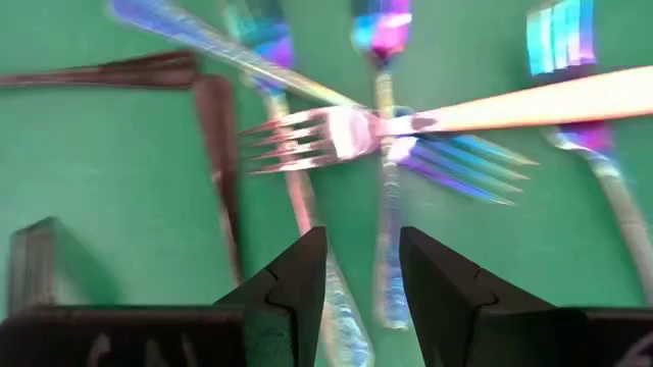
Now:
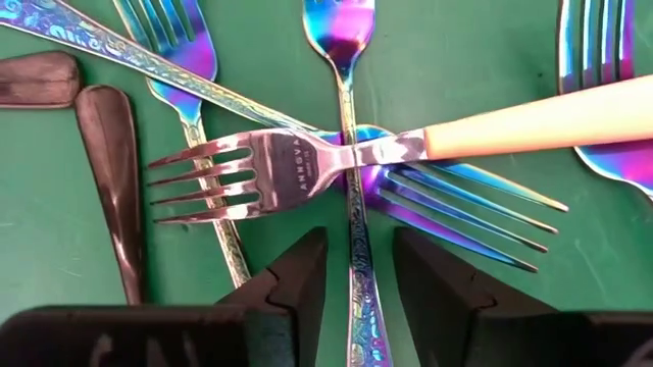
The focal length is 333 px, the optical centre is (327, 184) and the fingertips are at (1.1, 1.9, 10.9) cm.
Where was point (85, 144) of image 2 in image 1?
[197, 116]
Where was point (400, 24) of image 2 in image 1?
[425, 33]
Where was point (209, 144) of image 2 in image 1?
[289, 116]
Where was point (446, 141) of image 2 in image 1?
[456, 118]
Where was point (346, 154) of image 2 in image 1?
[386, 126]
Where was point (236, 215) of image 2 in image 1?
[305, 166]
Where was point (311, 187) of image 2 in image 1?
[361, 147]
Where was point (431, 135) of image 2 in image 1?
[445, 113]
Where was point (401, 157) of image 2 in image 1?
[424, 129]
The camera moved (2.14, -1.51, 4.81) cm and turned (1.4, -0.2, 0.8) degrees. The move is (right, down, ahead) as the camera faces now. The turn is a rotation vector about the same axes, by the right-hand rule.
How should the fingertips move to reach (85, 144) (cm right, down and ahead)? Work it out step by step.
Match in image 1: (197, 116)
Lens distortion: small
Without the rotation = (197, 116) rotated by (-1.4, 0.2, -0.8) degrees = (198, 126)
Parallax in x = 198 - 85 = 113 px
Pixels from centre = 198 - 327 = -129 px
Depth = (focal length * move right - pixels from centre * move ahead) / parallax = (333 * 2.14 - (-129) * 4.81) / 113 = (712.62 - (-620.49)) / 113 = 1333.11 / 113 = 11.8 cm
Right of the camera = (x - centre x) * depth / focal length = (85 - 327) * 11.8 / 333 = -8.6 cm
Down from the camera = (y - centre y) * depth / focal length = (144 - 184) * 11.8 / 333 = -1.4 cm
From the fingertips = (right, down, depth) - fingertips = (-8.6, -1.4, 11.8) - (1.1, 1.9, 10.9) = (-9.7, -3.3, 0.9) cm
Between the fingers? no
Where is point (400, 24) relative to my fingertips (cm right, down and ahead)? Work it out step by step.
Match in image 1: (425, 33)
Lens distortion: small
Without the rotation = (425, 33) rotated by (-1.4, 0.2, -0.8) degrees = (423, 41)
Parallax in x = 423 - 400 = 23 px
Pixels from centre = 423 - 327 = 96 px
Depth = (focal length * move right - pixels from centre * move ahead) / parallax = (333 * 2.14 - 96 * 4.81) / 23 = (712.62 - 461.76) / 23 = 250.86 / 23 = 10.9 cm
Right of the camera = (x - centre x) * depth / focal length = (400 - 327) * 10.9 / 333 = 2.4 cm
Down from the camera = (y - centre y) * depth / focal length = (24 - 184) * 10.9 / 333 = -5.2 cm
From the fingertips = (right, down, depth) - fingertips = (2.4, -5.2, 10.9) - (1.1, 1.9, 10.9) = (1.3, -7.1, 0.0) cm
Between the fingers? no
